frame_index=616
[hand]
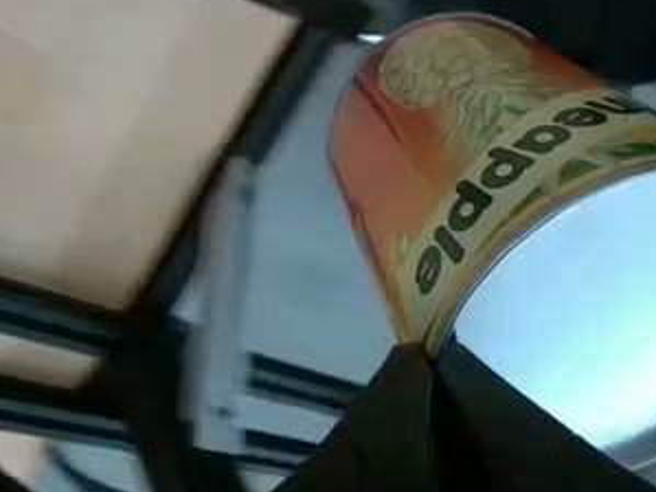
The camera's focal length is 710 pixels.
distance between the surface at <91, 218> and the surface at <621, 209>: 13 inches.
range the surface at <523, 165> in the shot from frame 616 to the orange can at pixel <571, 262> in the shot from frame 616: 1 inch.
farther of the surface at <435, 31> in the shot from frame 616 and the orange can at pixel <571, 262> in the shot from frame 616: The surface at <435, 31> in the shot from frame 616.
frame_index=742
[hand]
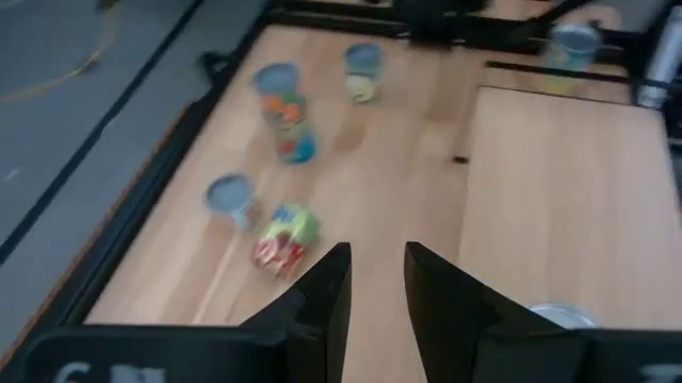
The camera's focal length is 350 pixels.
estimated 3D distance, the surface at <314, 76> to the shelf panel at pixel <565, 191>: 19 inches.
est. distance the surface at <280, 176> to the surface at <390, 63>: 13 inches.
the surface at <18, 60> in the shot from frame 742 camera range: 86 inches.
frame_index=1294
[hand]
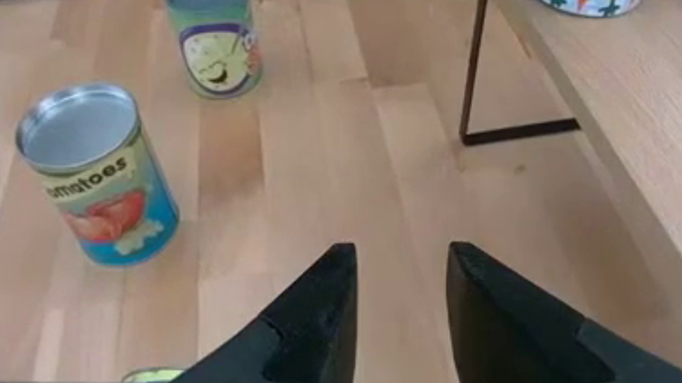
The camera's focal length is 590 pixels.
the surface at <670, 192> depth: 9 inches.
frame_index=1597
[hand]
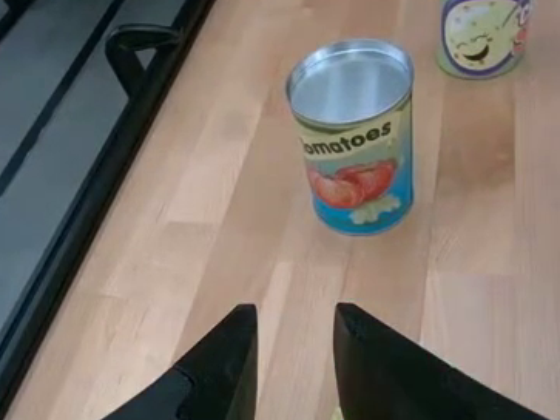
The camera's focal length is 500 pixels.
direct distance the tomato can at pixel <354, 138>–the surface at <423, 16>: 10 inches.
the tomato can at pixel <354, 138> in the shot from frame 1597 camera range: 10 inches.
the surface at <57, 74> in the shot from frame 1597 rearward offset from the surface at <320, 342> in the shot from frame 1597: 74 inches.
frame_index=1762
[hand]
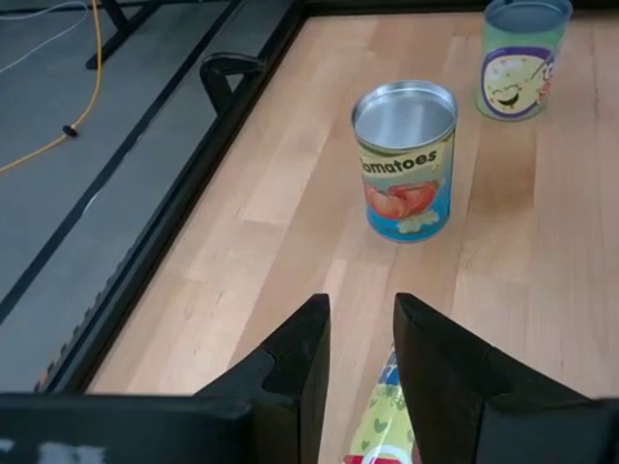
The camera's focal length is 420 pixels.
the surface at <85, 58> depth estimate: 103 inches.
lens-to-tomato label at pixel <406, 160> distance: 10 inches.
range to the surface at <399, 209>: 12 inches.
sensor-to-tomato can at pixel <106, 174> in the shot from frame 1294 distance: 13 inches.
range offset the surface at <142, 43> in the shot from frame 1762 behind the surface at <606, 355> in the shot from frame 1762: 92 inches.
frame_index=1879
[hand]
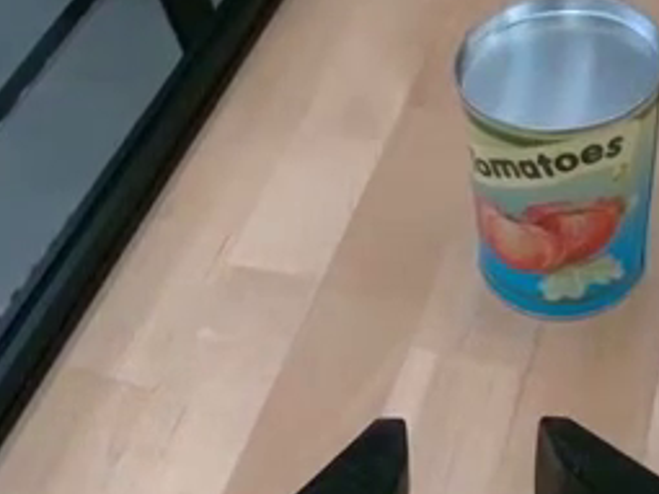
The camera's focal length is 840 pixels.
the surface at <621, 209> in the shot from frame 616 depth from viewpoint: 4 inches.
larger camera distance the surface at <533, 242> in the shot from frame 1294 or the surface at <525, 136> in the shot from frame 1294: The surface at <525, 136> in the shot from frame 1294.
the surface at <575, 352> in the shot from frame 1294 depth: 3 inches.
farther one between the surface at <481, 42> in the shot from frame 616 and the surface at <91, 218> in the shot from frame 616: The surface at <91, 218> in the shot from frame 616.
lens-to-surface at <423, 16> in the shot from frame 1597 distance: 18 inches.
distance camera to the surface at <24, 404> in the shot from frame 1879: 14 inches.
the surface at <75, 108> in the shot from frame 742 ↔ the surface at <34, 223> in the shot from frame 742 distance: 29 inches.
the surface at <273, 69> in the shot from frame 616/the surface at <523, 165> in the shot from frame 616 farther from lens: The surface at <273, 69> in the shot from frame 616.
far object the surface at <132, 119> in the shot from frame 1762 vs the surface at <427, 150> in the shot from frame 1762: The surface at <132, 119> in the shot from frame 1762.
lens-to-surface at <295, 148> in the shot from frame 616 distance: 17 inches.
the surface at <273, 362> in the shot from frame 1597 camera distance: 11 inches.
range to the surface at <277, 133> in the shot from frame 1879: 17 inches.
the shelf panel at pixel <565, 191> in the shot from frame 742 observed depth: 14 inches.
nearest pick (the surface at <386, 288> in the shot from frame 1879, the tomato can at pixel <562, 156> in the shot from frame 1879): The tomato can at pixel <562, 156> in the shot from frame 1879.
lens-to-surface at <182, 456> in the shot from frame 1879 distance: 13 inches.
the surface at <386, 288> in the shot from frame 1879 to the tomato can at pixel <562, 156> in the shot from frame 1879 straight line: 5 inches.
